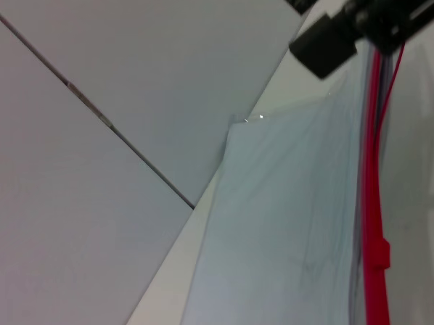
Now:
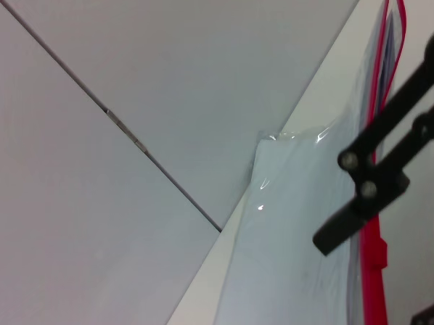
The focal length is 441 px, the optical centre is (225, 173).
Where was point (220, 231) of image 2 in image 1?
[193, 208]
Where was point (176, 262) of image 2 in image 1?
[147, 240]
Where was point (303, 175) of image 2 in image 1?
[276, 150]
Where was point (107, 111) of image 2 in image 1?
[68, 83]
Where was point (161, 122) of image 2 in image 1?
[127, 96]
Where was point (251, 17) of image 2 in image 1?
out of view
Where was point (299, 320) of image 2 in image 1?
[268, 293]
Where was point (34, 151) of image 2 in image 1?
out of view
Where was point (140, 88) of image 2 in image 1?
[103, 59]
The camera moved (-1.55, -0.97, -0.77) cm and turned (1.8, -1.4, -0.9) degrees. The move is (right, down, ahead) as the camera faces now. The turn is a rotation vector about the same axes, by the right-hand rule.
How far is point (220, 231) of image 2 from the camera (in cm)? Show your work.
Match in image 1: (193, 208)
Lens distortion: small
Corrected for the turn = (193, 208) rotated by (-1.8, 1.4, 0.9) degrees = (203, 221)
Disparity in x = 203 − 220 = -17 px
Pixels from centre = 203 − 225 = -22 px
Depth = (focal length × move right − pixels from centre × move ahead) ÷ disparity = (441 × (-1.55) − (-22) × (-0.77)) ÷ (-17) = (-683.55 − 16.94) ÷ (-17) = -700.49 ÷ (-17) = 41.2 cm
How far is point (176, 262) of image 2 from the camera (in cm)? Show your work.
Match in image 1: (147, 240)
Lens distortion: small
Corrected for the turn = (147, 240) rotated by (-1.8, 1.4, 0.9) degrees = (157, 253)
Disparity in x = 157 − 176 = -19 px
Pixels from centre = 157 − 225 = -68 px
Depth = (focal length × move right − pixels from centre × move ahead) ÷ disparity = (441 × (-1.55) − (-68) × (-0.77)) ÷ (-19) = (-683.55 − 52.36) ÷ (-19) = -735.91 ÷ (-19) = 38.7 cm
